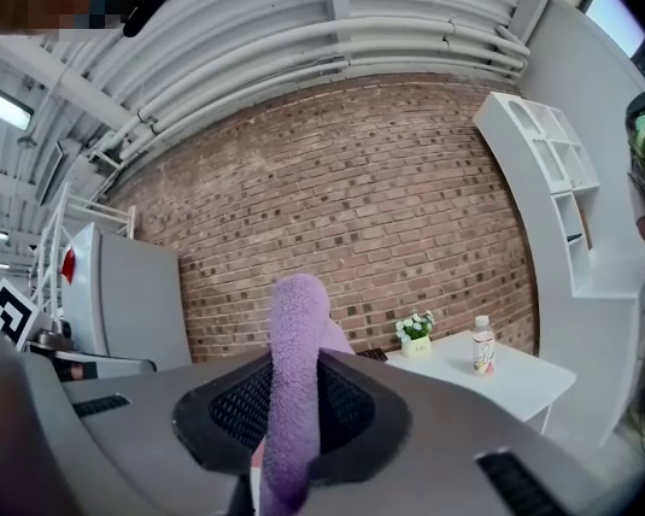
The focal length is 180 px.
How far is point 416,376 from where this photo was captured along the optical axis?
68 mm

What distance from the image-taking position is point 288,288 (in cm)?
9.9

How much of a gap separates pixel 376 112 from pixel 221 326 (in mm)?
1652

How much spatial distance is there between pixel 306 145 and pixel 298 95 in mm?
515

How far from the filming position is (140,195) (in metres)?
1.103

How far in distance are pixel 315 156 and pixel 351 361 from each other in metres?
1.118

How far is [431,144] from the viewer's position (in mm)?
952

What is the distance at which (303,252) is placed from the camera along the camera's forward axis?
0.929 metres

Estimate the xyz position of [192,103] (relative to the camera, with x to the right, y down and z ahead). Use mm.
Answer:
(-874, -1102, 844)

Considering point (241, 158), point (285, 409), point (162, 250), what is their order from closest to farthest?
point (285, 409) → point (162, 250) → point (241, 158)

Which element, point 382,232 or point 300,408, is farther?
point 382,232

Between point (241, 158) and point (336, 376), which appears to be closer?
point (336, 376)

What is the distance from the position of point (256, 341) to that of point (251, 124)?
143.7 cm

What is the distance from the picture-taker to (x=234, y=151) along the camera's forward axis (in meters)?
1.048

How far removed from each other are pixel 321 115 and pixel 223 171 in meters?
0.757

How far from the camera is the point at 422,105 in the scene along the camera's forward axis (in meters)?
0.992

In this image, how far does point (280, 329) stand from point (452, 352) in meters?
0.847

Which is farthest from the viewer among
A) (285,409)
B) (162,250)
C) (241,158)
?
(241,158)

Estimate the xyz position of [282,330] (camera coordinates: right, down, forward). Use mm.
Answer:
(-20, 39, 90)

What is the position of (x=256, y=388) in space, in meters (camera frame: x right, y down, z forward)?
(-0.030, 0.062, 0.071)

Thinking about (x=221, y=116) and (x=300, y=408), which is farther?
(x=221, y=116)

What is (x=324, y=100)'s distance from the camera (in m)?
1.048

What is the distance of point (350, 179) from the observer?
0.959 m
